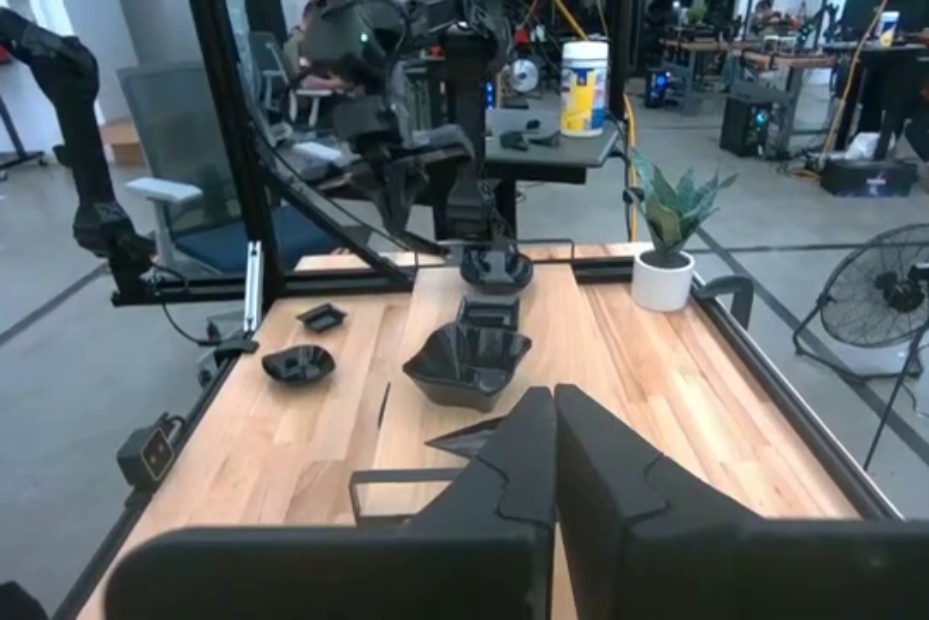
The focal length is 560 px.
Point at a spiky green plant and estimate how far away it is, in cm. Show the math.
Pixel: (675, 209)
Opposite edges: (660, 267), (681, 176)
Size in pixels = √((681 − 660)² + (267 − 176)²) = 93 px
Physical size ≈ 14.8 cm
Depth = focal length × physical size / size in pixels = 560 × 14.8 / 93 = 89.1 cm
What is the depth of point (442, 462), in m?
0.40
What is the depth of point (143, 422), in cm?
193.4
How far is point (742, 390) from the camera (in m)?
0.72
